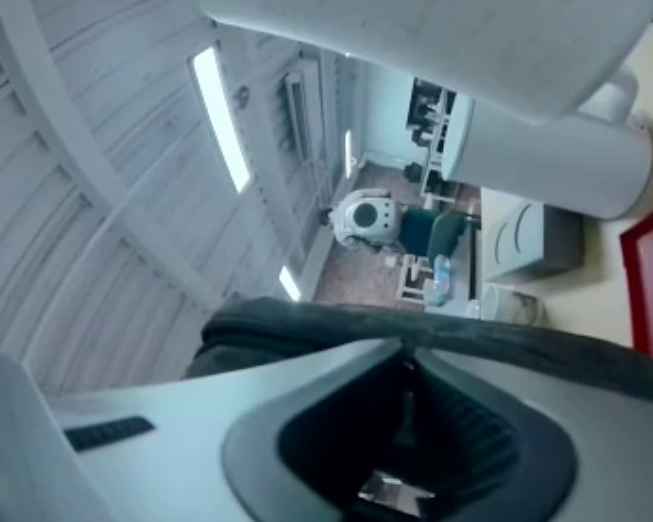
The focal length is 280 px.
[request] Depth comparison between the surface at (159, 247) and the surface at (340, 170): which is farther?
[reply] The surface at (340, 170)
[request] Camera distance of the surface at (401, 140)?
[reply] 4.21 meters
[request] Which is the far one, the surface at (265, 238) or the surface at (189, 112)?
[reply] The surface at (265, 238)
